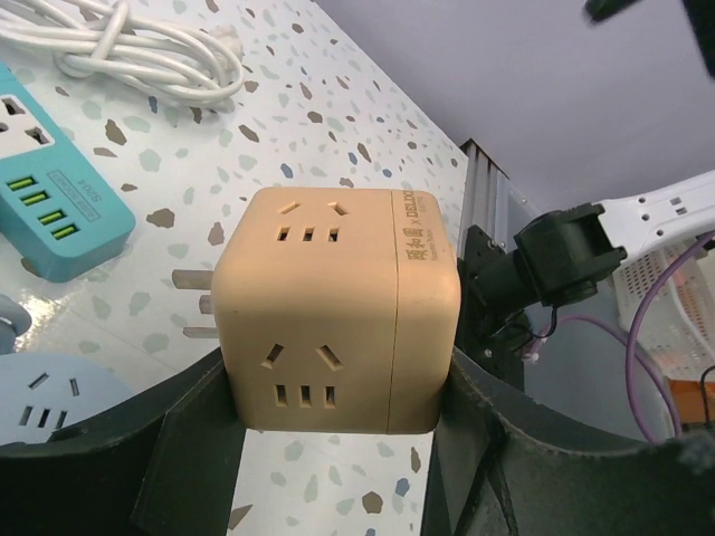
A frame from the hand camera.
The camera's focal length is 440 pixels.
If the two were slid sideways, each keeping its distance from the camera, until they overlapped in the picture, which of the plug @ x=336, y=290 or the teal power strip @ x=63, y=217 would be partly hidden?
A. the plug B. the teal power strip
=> B
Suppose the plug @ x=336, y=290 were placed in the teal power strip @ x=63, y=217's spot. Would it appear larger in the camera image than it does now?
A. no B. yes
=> A
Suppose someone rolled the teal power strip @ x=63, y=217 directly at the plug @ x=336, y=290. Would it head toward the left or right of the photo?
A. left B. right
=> B
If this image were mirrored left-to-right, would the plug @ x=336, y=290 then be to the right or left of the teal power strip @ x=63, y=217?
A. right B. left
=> B
